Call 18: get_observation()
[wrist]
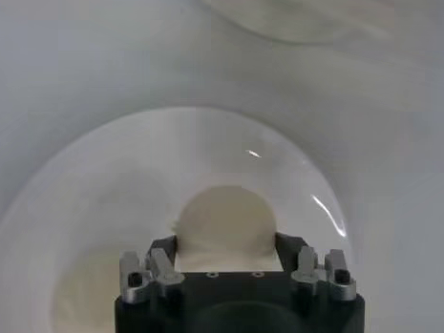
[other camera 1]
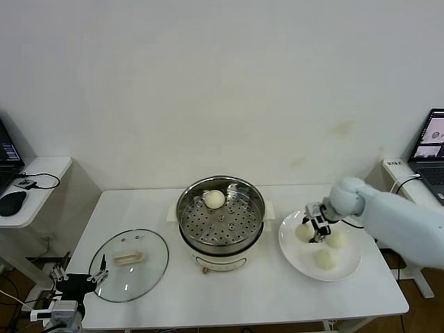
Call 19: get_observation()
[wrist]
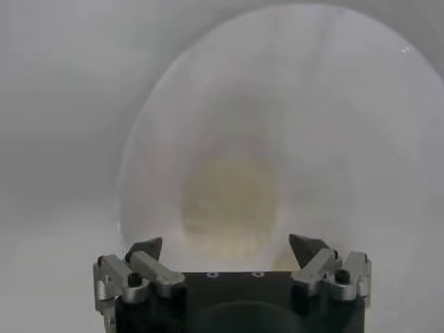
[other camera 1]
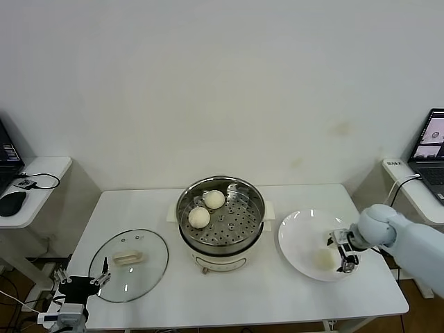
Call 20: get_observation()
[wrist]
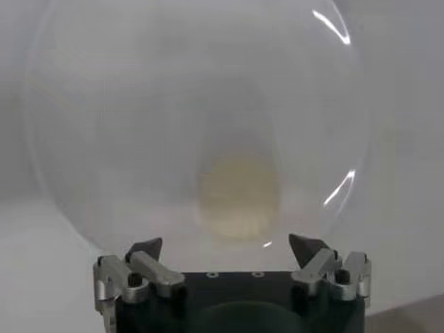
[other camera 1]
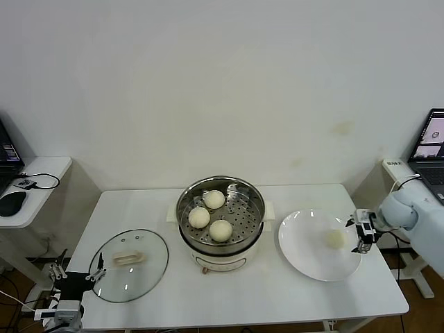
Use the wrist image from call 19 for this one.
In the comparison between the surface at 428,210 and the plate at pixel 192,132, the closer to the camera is the plate at pixel 192,132.
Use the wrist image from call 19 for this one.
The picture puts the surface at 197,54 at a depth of 0.231 meters.
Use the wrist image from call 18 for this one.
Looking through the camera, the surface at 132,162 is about 0.256 meters away.
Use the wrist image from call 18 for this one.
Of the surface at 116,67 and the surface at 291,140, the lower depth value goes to the surface at 116,67.
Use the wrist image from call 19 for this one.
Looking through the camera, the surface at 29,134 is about 0.230 meters away.
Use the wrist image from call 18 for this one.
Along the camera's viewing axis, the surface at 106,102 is 0.264 meters out.
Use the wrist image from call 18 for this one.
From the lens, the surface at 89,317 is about 0.259 meters away.
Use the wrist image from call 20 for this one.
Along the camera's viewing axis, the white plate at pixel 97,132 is 0.265 meters out.
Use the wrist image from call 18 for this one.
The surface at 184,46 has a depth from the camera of 0.282 meters.
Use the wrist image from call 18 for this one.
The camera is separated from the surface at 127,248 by 0.266 meters.
